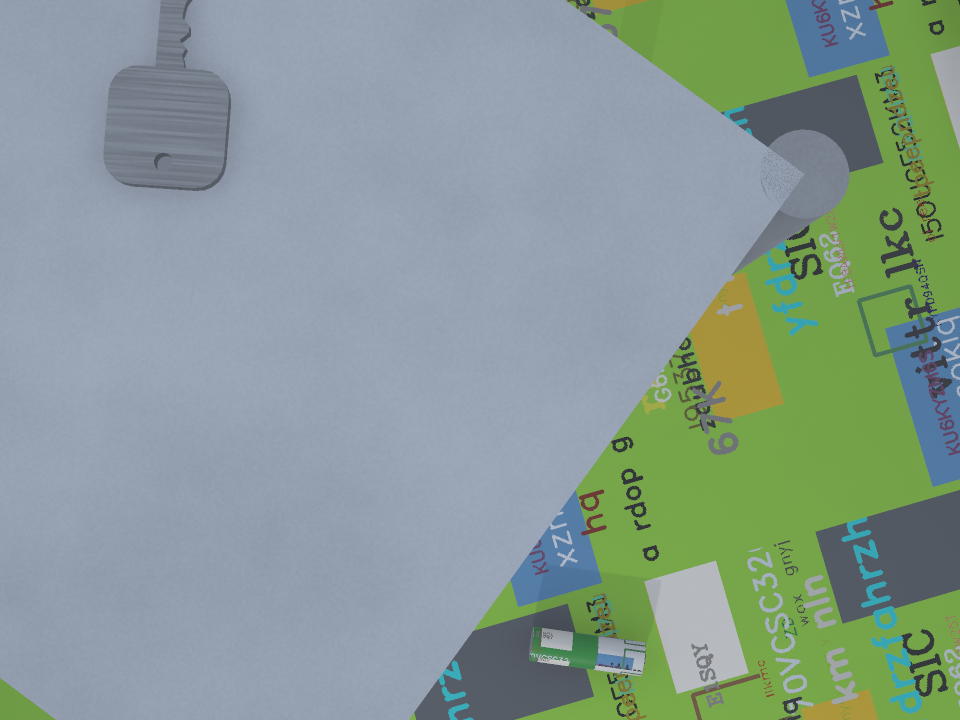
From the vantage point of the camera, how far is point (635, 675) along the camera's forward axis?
905 mm

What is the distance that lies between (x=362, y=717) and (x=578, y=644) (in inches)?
23.56

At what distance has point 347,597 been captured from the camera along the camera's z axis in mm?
316

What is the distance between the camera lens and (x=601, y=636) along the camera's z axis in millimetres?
908

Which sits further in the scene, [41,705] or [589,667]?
[589,667]

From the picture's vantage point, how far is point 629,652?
899mm

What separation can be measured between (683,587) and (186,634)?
0.642m

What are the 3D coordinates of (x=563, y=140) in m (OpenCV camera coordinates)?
(0.018, -0.049, 0.324)

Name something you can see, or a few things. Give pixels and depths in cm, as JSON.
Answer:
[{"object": "battery", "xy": [587, 651], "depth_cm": 89.7}]

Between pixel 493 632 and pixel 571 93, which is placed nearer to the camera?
pixel 571 93

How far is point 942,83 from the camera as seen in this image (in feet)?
3.110

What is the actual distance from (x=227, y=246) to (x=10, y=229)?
47mm

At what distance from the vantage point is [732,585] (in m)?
0.923

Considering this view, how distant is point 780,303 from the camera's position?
3.070 feet

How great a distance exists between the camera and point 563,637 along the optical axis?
90.0 cm

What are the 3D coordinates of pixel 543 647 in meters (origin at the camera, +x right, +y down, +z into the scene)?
(0.039, 0.176, 0.897)

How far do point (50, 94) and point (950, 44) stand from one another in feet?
2.488
